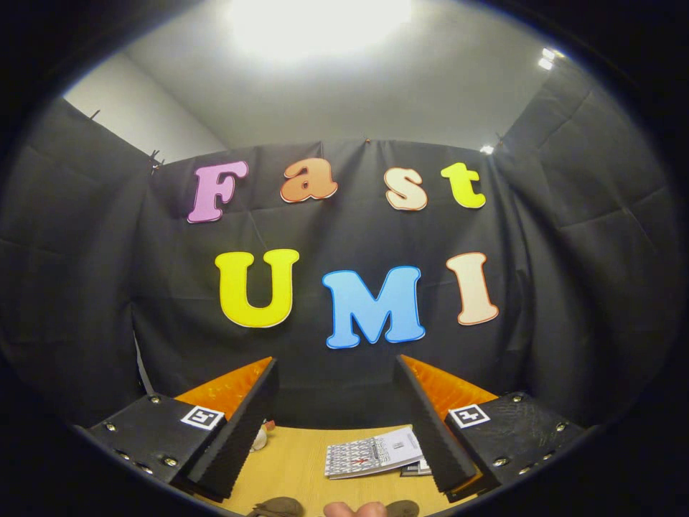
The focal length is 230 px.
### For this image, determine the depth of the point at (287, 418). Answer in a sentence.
The depth is 0.63 m.

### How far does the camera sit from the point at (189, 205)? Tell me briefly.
Around 0.87 m.

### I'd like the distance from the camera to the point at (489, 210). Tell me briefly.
Around 0.82 m.

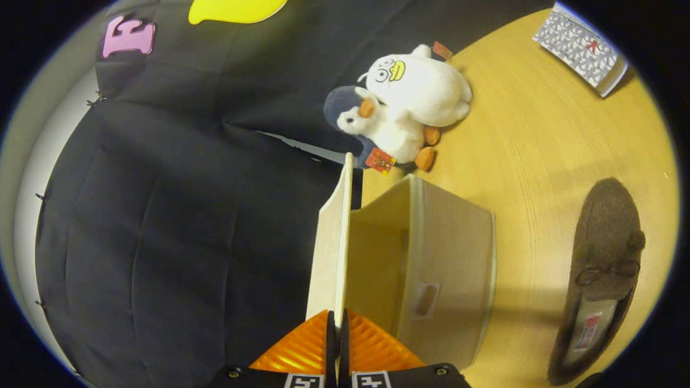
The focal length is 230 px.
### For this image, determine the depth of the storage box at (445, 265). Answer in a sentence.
The depth is 0.20 m.

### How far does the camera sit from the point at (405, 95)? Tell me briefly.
Around 0.36 m.

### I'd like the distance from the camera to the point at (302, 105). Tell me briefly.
Around 0.78 m.

